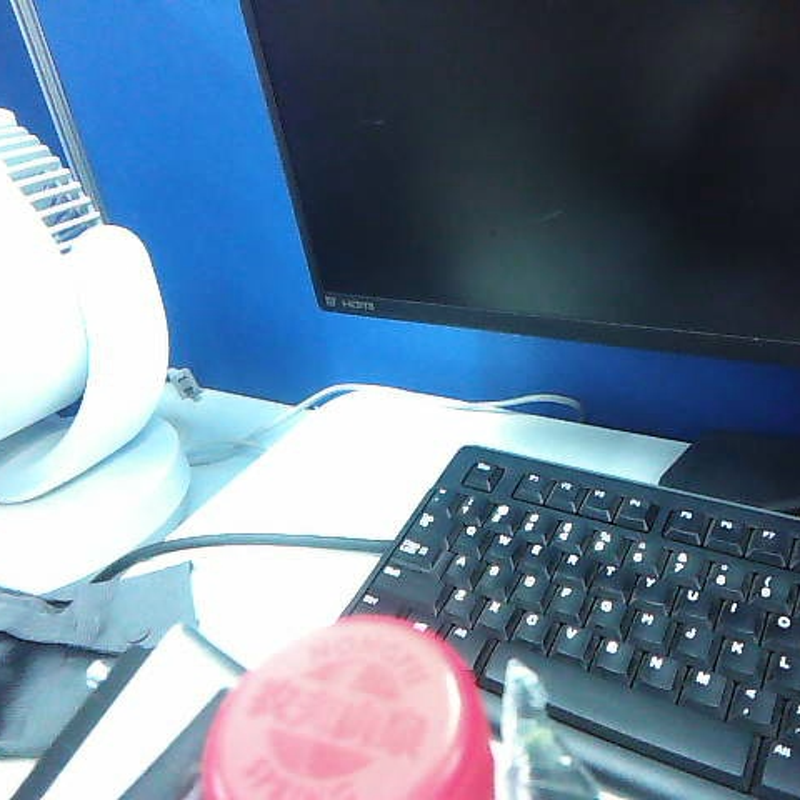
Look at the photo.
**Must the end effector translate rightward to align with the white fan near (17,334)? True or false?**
false

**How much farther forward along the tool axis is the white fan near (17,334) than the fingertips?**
12.8 in

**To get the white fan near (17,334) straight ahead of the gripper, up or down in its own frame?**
down

